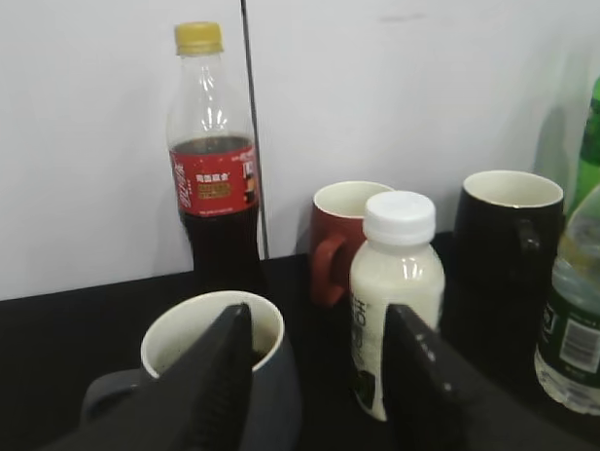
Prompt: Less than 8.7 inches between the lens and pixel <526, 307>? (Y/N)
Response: N

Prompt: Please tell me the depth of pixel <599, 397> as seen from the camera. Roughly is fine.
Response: Roughly 12 inches.

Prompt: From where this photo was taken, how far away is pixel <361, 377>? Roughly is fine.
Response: Roughly 12 inches.

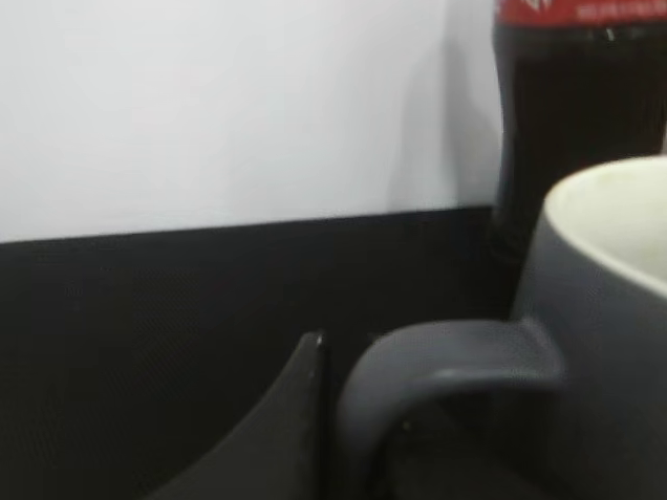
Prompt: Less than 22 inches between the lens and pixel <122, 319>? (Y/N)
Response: Y

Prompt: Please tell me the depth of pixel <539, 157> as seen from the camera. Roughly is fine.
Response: Roughly 7 inches.

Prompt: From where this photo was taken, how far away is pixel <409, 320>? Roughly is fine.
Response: Roughly 8 inches.

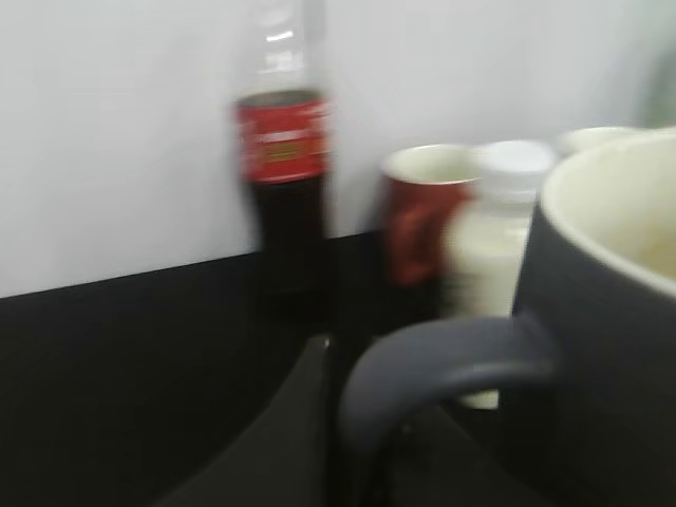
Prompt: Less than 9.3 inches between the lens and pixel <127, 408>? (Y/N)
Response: N

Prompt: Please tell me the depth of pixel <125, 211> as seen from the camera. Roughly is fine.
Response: Roughly 16 inches.

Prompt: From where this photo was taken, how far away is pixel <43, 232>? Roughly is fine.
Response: Roughly 16 inches.

